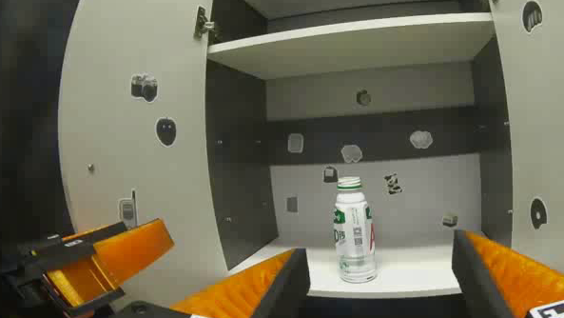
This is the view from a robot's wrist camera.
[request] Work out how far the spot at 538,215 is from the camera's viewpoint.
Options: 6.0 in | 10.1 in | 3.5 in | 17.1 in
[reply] 10.1 in
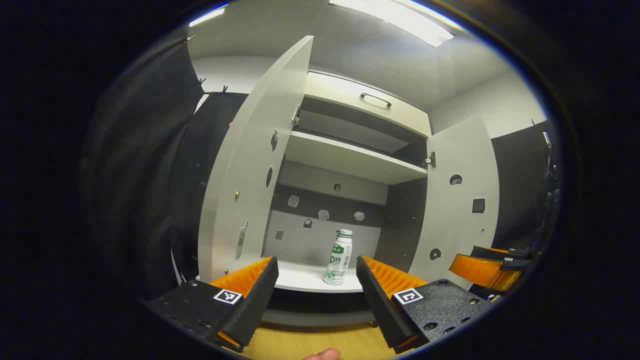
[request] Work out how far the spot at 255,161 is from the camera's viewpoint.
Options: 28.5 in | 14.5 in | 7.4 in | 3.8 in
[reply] 7.4 in
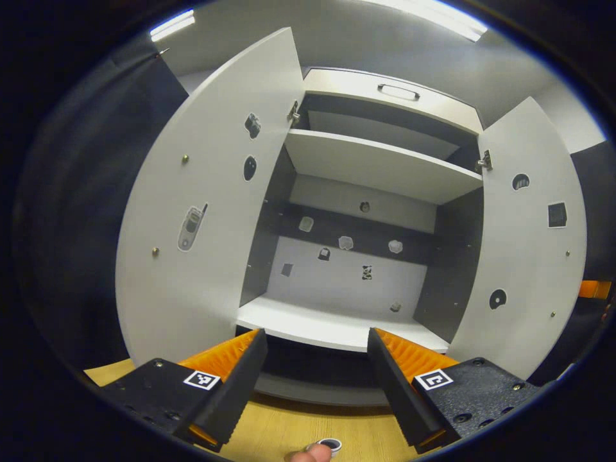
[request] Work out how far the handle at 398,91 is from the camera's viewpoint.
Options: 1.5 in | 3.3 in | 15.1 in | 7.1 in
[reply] 15.1 in
